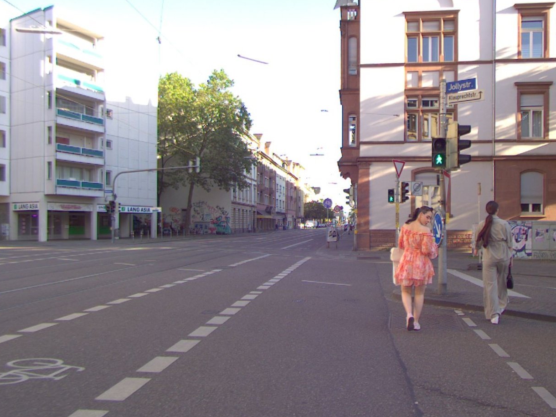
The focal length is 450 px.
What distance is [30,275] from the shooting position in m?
12.5

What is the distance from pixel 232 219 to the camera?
64.6 meters

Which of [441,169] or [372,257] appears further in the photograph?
[372,257]

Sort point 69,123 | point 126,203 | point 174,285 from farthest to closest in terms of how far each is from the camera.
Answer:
1. point 126,203
2. point 69,123
3. point 174,285

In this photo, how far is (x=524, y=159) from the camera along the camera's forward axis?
22.4 m

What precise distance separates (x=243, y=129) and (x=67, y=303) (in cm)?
5390

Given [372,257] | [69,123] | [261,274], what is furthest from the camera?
[69,123]

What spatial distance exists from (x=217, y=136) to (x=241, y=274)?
138ft

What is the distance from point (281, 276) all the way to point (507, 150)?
16.9 metres

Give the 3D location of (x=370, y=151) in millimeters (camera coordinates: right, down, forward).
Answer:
(5029, -2972, 23994)

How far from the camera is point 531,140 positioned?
22390mm

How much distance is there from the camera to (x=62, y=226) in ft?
146

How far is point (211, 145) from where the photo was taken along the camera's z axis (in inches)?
2478

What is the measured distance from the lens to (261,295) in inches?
334

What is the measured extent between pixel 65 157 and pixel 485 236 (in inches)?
1563

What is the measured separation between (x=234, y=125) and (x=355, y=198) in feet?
106

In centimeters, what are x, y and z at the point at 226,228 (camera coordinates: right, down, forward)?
(-654, 247, 5867)

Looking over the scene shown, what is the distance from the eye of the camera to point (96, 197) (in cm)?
4276

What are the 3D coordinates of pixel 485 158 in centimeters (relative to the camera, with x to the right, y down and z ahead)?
(1098, -253, 2295)

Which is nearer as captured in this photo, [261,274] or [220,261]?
[261,274]

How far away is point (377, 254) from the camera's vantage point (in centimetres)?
1954

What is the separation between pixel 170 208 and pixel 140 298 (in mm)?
56788

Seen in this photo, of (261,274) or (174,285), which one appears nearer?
(174,285)
